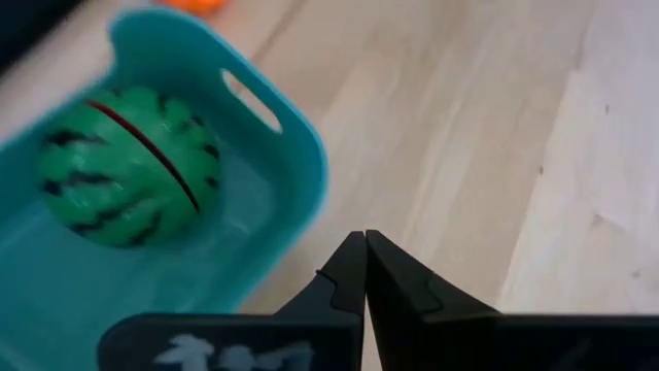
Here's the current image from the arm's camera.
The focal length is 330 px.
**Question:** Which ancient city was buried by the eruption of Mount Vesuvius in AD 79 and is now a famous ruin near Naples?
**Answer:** Pompeii

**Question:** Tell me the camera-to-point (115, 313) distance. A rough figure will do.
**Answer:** ~6 in.

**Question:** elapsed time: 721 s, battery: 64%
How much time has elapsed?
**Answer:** 721 s

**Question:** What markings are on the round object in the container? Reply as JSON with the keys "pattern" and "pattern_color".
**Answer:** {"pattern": "jagged stripes", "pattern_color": "black"}

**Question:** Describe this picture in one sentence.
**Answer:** A green toy with dark stripes, like a watermelon, sits in a teal container on a light wooden surface, with black gripper parts at the bottom of the view.

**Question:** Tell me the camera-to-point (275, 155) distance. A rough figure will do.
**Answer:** ~6 in.

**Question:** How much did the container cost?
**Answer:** I can't tell its price from the photo.

